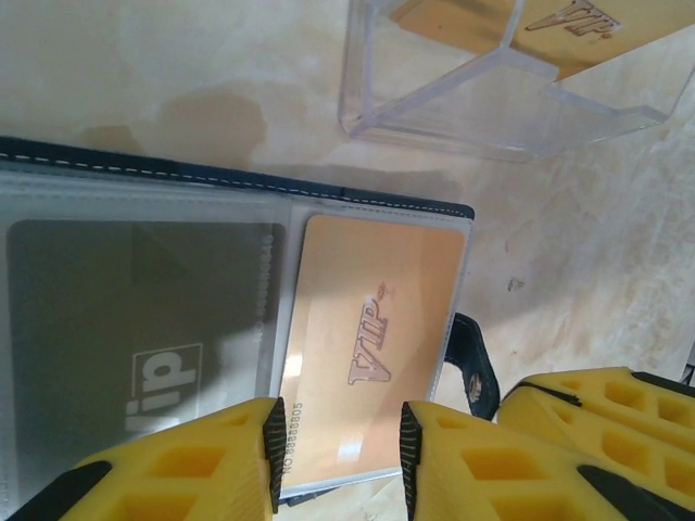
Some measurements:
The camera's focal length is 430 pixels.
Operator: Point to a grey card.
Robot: (141, 326)
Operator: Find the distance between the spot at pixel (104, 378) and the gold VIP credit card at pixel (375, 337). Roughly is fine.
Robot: 73 millimeters
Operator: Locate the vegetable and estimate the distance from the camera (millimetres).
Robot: not in frame
